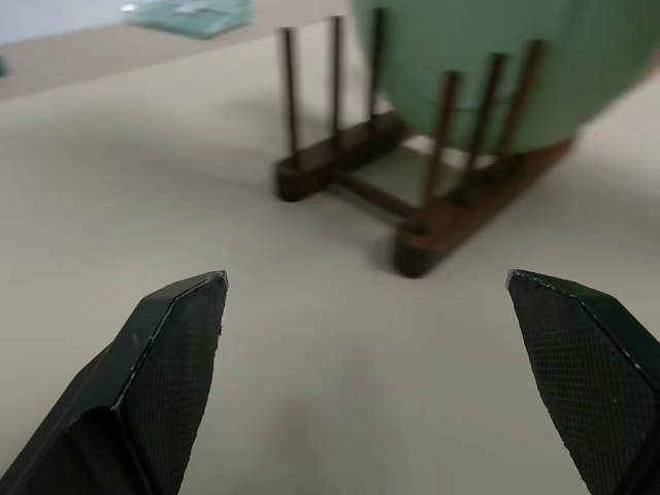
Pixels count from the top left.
If I'm looking through this camera, how far away is the spot at 597,439 (millimeters)? Answer in JSON. Answer: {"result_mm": 68}
is the camera less than 30 millimeters away from the spot at 567,378
Answer in JSON. Answer: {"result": false}
Q: distance between the spot at 621,394 and the spot at 567,378 (millimeters)? Answer in JSON. Answer: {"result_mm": 15}
distance from the spot at 558,83 to the spot at 613,475 (millimeters)? Answer in JSON. Answer: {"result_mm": 195}
Work out how far the spot at 536,170 is from the spot at 176,456. [millimeters] Answer in JSON. Answer: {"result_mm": 271}
distance camera the spot at 536,170
[millimeters] Answer in JSON. Answer: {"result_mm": 268}
What is the depth value of the spot at 621,394 (millimeters)? Answer in JSON. Answer: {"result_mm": 63}
Is the distance from the camera to the spot at 558,83 greater than the distance to the spot at 176,456? Answer in JSON. Answer: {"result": true}
